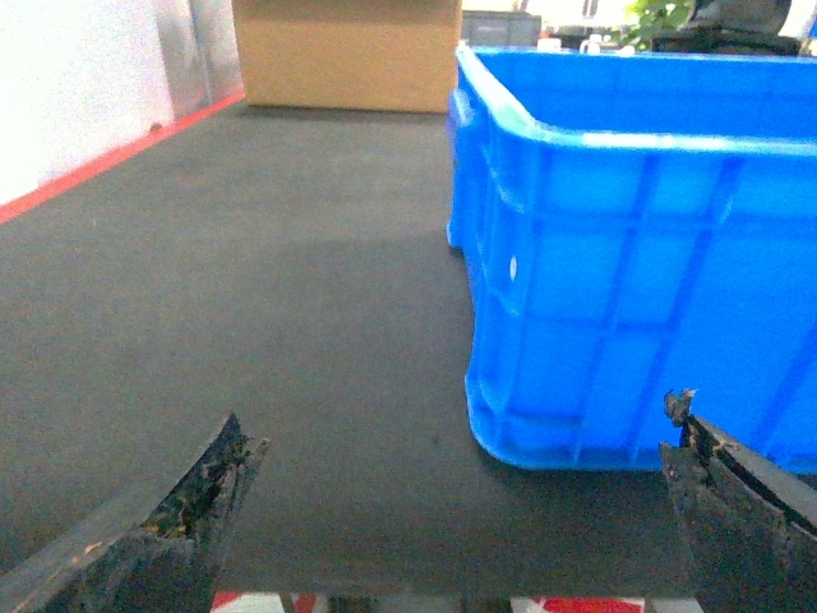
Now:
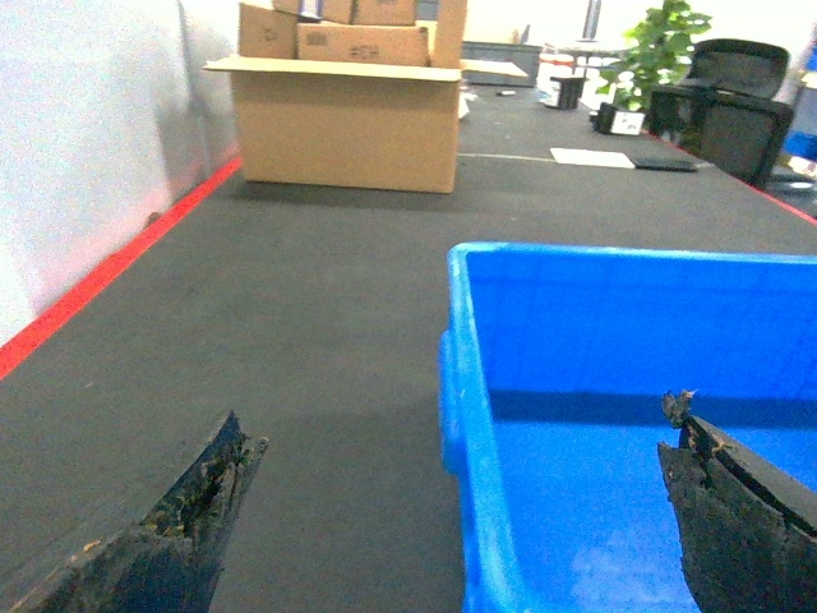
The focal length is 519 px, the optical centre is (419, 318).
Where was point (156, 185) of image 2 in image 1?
[159, 103]
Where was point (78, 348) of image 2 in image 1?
[83, 203]
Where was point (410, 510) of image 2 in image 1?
[418, 297]
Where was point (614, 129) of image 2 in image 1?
hidden
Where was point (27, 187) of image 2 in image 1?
[28, 54]
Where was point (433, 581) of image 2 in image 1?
[443, 341]
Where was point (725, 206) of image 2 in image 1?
hidden
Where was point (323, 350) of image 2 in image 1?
[328, 205]
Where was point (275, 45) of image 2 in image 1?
out of view
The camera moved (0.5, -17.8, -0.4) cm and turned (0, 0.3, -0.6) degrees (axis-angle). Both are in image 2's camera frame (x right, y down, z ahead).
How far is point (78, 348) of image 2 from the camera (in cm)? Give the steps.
Same point in image 1: (83, 203)
Lens distortion: small
With the camera's turn undone = (83, 203) rotated by (0, -0.3, 0.6) degrees = (80, 199)
Shift in y = 199 - 348 = -149 px
Pixels from centre = 199 - 318 = -119 px
Depth = (focal length × move down - pixels from centre × move ahead) / shift = (519 × (-17.8) - (-119) × (-0.4)) / (-149) = (-9238.2 - 47.6) / (-149) = -9285.8 / (-149) = 62.3 cm
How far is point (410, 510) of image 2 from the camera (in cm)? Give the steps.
Same point in image 1: (418, 297)
Lens distortion: small
With the camera's turn undone = (418, 297) rotated by (0, -0.3, 0.6) degrees = (416, 297)
Shift in y = 297 - 510 = -213 px
Pixels from centre = 297 - 318 = -21 px
Depth = (focal length × move down - pixels from centre × move ahead) / shift = (519 × (-17.8) - (-21) × (-0.4)) / (-213) = (-9238.2 - 8.4) / (-213) = -9246.6 / (-213) = 43.4 cm
